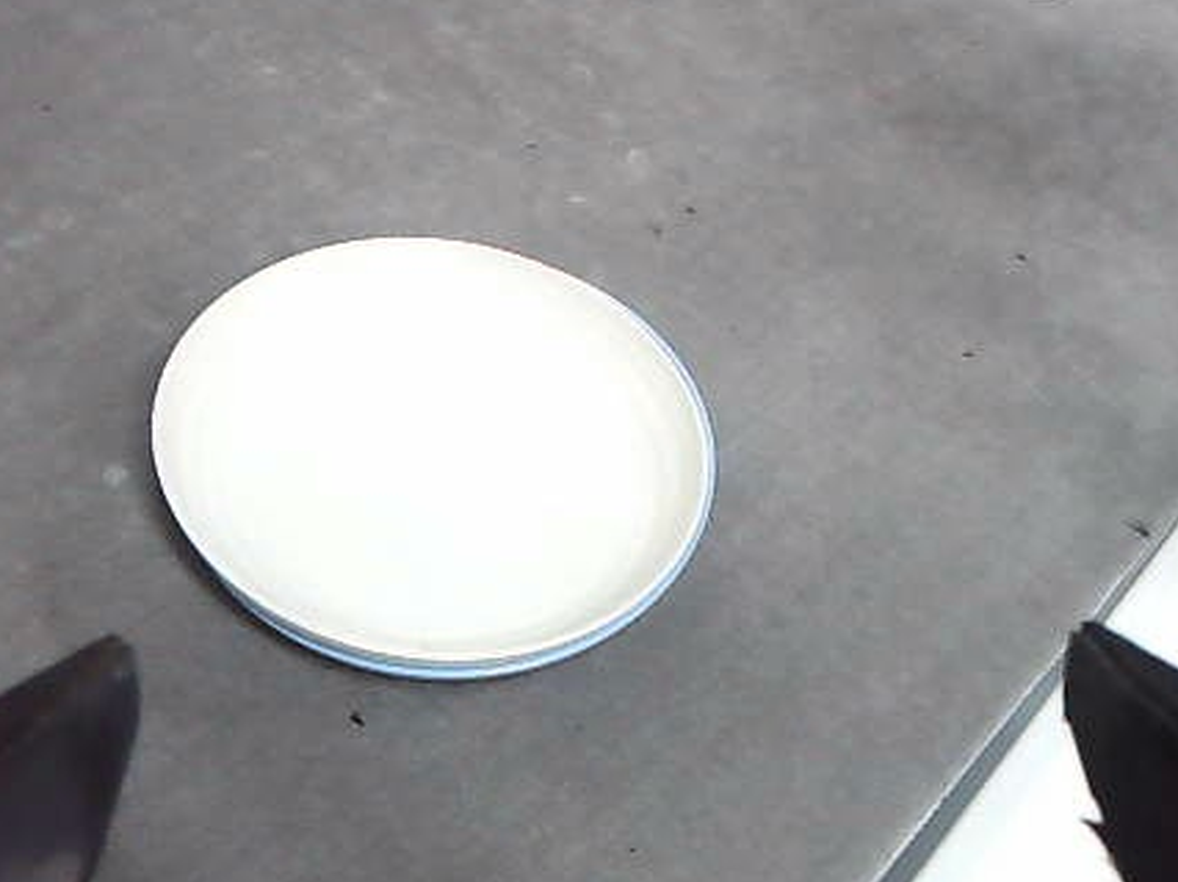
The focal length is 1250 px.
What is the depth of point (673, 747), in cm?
42.6
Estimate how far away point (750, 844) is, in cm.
40.7
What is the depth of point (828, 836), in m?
0.412
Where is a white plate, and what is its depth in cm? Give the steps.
Location: (435, 452)
Edges: (156, 457), (712, 457)
Size in the image = 712 - 156 = 556 px
True size: about 21.0 cm
Distance = focal length * true size / size in the image = 1250 * 21.0 / 556 = 47.2 cm
